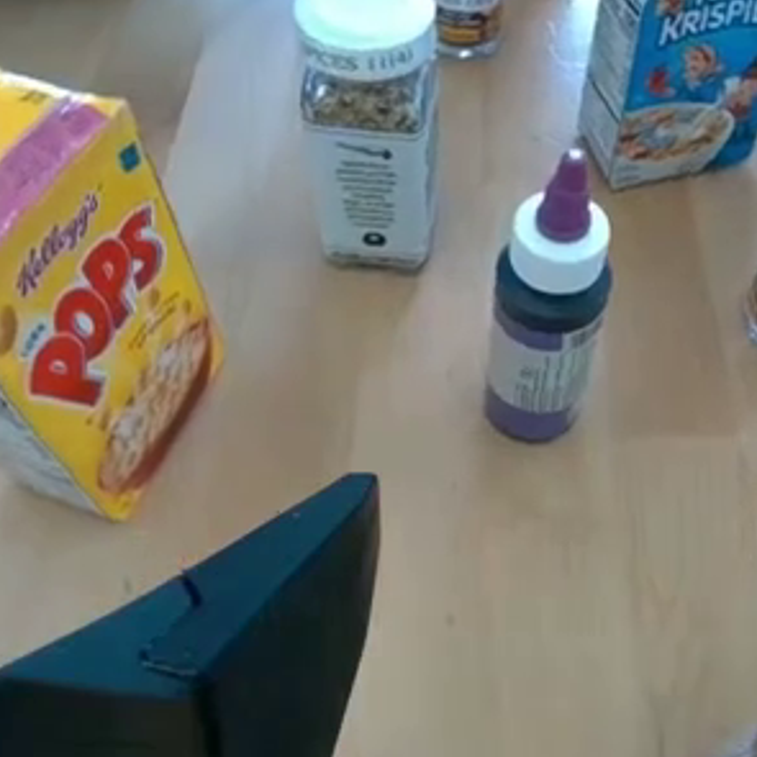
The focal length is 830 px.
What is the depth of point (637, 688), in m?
0.258
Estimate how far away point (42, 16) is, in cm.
42.7
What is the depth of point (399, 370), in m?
0.319
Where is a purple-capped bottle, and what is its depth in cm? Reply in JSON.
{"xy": [550, 322], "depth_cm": 24.4}
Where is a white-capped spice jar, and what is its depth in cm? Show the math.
Pixel: (370, 114)
Edge pixels: (301, 119), (434, 119)
Size in the image = 434 - 301 = 133 px
Physical size ≈ 4.5 cm
Depth = focal length · physical size / size in the image = 830 · 4.5 / 133 = 28.1 cm
